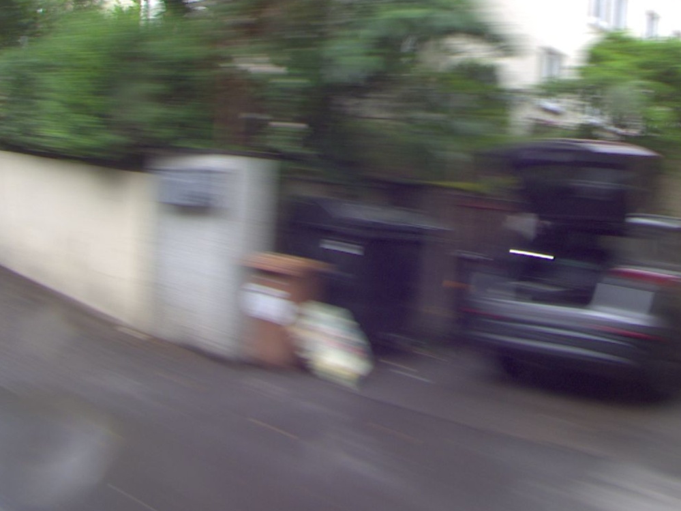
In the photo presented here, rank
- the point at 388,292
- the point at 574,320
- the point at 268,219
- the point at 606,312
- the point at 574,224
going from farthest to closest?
the point at 268,219, the point at 388,292, the point at 574,224, the point at 606,312, the point at 574,320

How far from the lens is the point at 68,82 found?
6508mm

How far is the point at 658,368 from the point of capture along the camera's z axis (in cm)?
495

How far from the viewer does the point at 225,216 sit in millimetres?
5792

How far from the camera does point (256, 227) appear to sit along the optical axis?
5.99 meters

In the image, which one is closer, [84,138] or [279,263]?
[279,263]

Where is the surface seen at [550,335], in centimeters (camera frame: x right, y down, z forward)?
(165, 61, 511)

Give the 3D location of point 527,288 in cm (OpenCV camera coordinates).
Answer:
(164, 28, 572)

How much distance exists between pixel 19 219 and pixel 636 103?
30.5 feet

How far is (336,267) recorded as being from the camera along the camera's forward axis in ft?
19.7

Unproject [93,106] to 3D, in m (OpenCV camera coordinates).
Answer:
(-2.15, -1.28, 6.40)

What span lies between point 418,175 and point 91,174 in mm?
3684

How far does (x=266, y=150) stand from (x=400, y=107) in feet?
5.20

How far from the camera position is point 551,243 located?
23.6ft

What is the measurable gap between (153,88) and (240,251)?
156 centimetres

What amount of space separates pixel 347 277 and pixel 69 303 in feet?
10.4

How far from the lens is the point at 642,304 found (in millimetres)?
4906

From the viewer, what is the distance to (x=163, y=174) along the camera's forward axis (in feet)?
20.1

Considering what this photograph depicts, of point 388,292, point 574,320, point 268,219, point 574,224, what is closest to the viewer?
point 574,320

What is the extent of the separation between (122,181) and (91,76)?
37.2 inches

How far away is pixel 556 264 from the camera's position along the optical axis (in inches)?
250

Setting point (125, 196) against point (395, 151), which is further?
point (395, 151)

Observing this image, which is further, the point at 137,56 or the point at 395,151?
the point at 395,151
